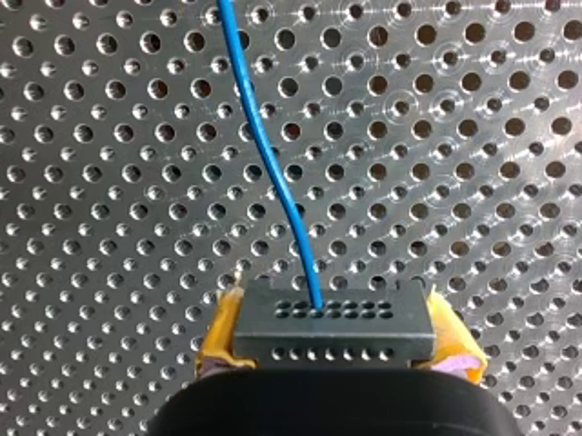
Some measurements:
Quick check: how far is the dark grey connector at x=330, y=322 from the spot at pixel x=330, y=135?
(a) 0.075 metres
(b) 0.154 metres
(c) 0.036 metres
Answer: (b) 0.154 metres
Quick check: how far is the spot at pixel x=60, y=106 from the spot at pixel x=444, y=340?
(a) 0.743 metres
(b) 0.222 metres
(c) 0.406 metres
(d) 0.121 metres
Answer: (b) 0.222 metres
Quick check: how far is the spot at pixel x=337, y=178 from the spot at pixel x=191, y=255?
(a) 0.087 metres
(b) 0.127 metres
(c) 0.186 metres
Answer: (a) 0.087 metres
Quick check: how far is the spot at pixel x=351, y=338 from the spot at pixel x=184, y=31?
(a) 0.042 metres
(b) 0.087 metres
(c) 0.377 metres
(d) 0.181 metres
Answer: (d) 0.181 metres
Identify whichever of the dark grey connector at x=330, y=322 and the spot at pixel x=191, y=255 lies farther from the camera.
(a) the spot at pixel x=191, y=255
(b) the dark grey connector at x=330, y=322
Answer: (a) the spot at pixel x=191, y=255
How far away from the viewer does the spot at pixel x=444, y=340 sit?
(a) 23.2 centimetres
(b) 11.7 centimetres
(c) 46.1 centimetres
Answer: (b) 11.7 centimetres
